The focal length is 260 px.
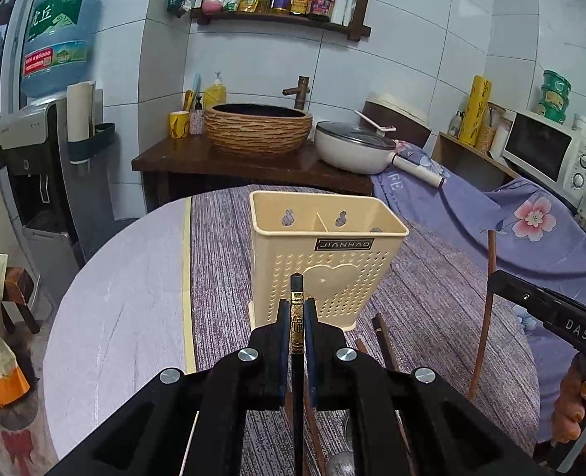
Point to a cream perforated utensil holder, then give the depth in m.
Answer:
[325,258], 0.215 m

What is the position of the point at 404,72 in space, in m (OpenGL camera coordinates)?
(0.517, 0.780, -0.925)

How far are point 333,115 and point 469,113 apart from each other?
669 mm

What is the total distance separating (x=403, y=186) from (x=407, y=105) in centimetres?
39.9

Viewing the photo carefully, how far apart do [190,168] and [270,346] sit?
74.9 centimetres

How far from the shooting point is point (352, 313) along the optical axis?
286mm

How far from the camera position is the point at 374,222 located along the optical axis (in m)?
0.271

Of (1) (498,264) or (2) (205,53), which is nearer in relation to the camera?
(1) (498,264)

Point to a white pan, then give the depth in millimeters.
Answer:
(352,144), 707 millimeters

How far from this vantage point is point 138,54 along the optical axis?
529 millimetres

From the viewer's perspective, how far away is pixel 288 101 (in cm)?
102.1

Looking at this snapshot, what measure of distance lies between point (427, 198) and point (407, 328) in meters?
0.552

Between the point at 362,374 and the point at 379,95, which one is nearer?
the point at 362,374

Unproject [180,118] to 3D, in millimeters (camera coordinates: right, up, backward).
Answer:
(-454, 482, -870)

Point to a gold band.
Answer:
[297, 318]

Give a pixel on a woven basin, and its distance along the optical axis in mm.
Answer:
(257,128), 687 mm

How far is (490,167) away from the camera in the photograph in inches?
34.10

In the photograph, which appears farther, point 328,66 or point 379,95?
point 328,66

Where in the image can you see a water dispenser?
(46, 161)

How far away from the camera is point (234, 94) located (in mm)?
987

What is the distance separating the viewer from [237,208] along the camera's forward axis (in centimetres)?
49.4

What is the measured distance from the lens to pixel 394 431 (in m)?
0.044

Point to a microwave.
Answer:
(547,148)
